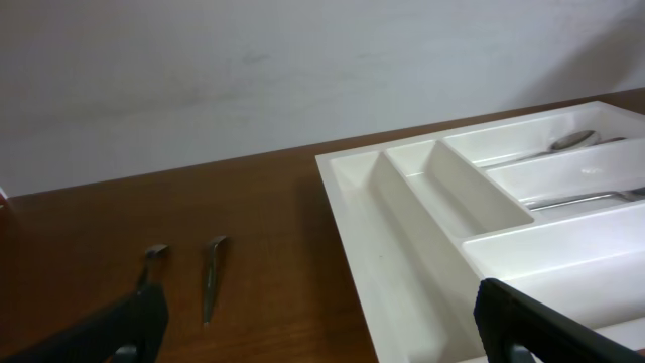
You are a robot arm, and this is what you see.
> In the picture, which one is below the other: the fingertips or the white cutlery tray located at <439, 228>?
The fingertips appear below the white cutlery tray located at <439, 228> in the picture.
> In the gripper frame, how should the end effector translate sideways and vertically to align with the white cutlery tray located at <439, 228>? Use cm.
Move the gripper 10.5 centimeters to the right and 9.5 centimeters down.
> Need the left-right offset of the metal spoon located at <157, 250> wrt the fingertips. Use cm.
I'd say 20.1 centimeters to the left.
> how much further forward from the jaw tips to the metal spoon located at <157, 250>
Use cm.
Estimated 24.6 centimeters.
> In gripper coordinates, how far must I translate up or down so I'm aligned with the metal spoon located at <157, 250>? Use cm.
The gripper's vertical error to the metal spoon located at <157, 250>, expressed in its own frame, is 17.5 centimeters down.
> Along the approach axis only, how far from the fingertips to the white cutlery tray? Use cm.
The white cutlery tray is 17.6 centimeters ahead.
